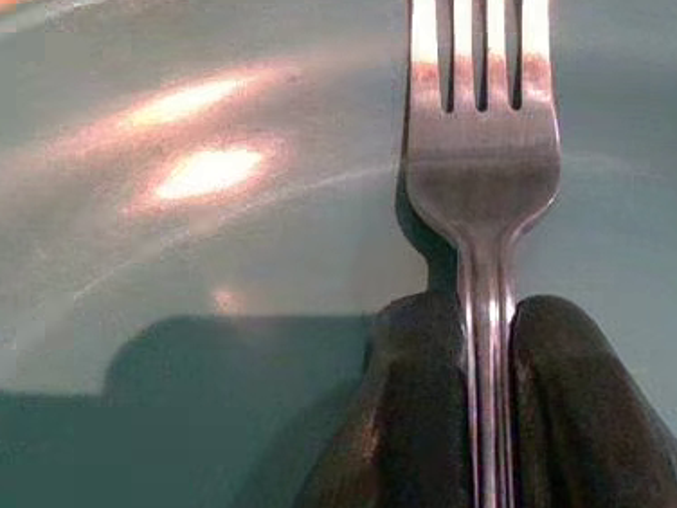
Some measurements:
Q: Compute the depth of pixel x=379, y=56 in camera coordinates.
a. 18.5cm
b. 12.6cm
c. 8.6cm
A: b
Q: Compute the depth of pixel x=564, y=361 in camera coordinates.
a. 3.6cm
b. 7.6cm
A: b
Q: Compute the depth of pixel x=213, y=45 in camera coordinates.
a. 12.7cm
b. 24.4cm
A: a
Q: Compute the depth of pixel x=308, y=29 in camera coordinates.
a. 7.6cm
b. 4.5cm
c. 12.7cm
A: c
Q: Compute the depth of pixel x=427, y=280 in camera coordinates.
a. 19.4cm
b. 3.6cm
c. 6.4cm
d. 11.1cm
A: d
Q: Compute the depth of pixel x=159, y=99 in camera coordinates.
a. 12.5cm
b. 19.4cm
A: a
